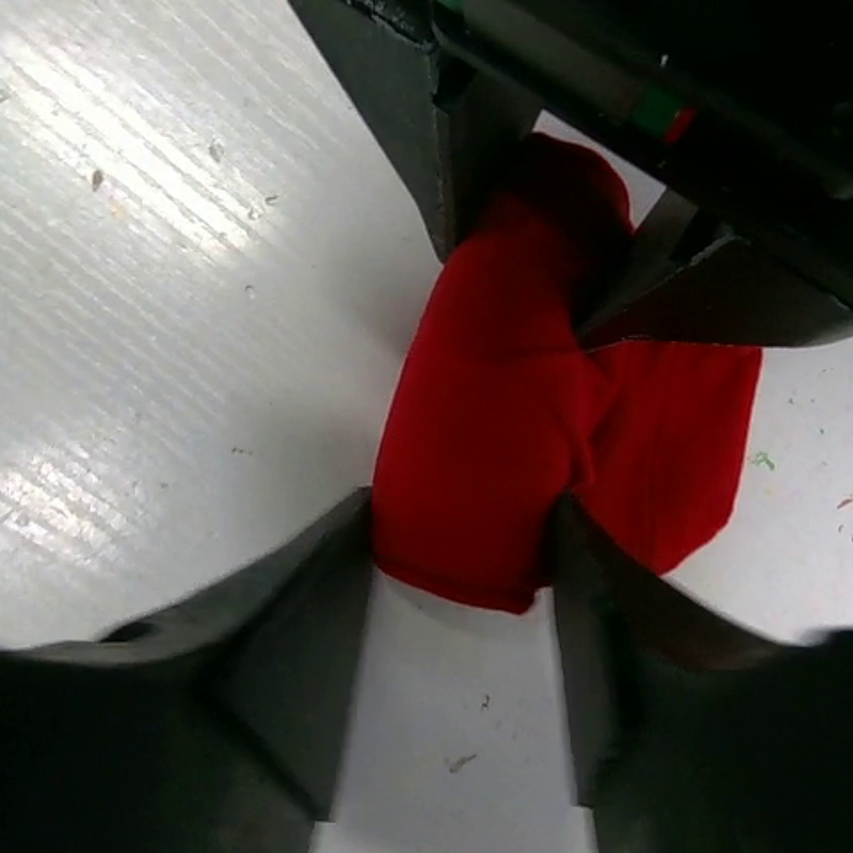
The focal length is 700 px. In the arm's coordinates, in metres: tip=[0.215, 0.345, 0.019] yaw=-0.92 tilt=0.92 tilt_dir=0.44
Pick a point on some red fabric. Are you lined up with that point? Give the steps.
Red fabric: pixel (509, 418)
Spot straight below the gripper: (460, 509)
Offset right in the picture ~ 0.003 m
Offset up in the picture ~ 0.019 m
Picture right, in the arm's axes = (cos(yaw), sin(yaw)) = (cos(-0.92), sin(-0.92)) = (0.606, -0.796)
Picture up, in the arm's axes = (-sin(yaw), cos(yaw)) = (0.796, 0.606)
Move = offset right * picture right + offset up * picture up = 0.003 * (0.606, -0.796) + 0.019 * (0.796, 0.606) = (0.017, 0.009) m
Target = tip + move = (0.215, 0.345) + (0.017, 0.009) = (0.232, 0.354) m
Length of the move = sqrt(0.017**2 + 0.009**2) = 0.019 m
Lined up (within 0.02 m)? 0.019 < 0.02, so yes
